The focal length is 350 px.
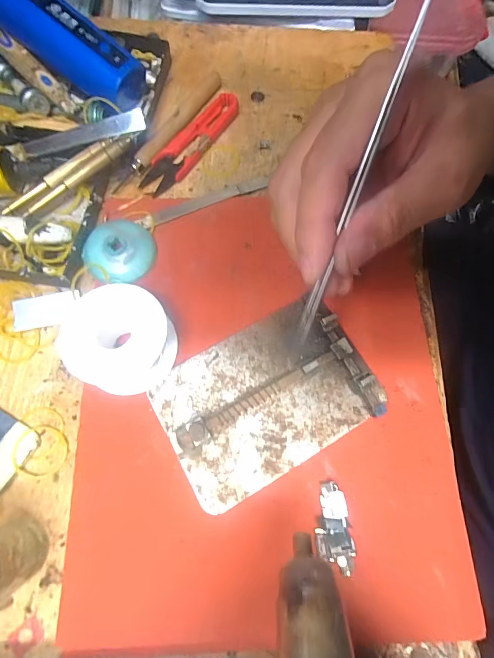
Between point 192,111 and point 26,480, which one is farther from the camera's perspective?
point 192,111

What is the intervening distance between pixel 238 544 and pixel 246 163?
0.245 m

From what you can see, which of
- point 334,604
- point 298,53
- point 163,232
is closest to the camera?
point 334,604

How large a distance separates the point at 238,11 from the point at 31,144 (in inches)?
8.48

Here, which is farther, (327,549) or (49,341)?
(49,341)

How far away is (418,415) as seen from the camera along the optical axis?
0.199m

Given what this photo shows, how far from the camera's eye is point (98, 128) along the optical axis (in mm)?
228

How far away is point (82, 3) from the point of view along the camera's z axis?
44.5cm

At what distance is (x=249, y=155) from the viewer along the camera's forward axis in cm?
26.0

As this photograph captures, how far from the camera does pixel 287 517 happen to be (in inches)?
7.20

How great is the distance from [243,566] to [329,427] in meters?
0.082

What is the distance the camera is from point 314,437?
0.192m

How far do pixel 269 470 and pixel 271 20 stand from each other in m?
0.369

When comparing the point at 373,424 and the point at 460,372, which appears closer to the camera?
the point at 373,424

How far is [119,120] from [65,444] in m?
0.204

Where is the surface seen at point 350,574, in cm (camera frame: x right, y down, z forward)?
(5.2, 12.3, 17.4)

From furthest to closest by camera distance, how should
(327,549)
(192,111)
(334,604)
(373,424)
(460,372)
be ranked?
1. (460,372)
2. (192,111)
3. (373,424)
4. (327,549)
5. (334,604)

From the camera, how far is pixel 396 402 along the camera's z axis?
0.202 metres

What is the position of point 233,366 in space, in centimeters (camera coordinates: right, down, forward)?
(-0.8, 2.2, 20.3)

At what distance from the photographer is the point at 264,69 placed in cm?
28.4

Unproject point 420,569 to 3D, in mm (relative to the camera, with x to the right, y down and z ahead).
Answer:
(89, 123, 178)

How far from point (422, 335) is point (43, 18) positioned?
0.314 metres

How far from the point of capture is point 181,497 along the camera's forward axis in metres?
0.184
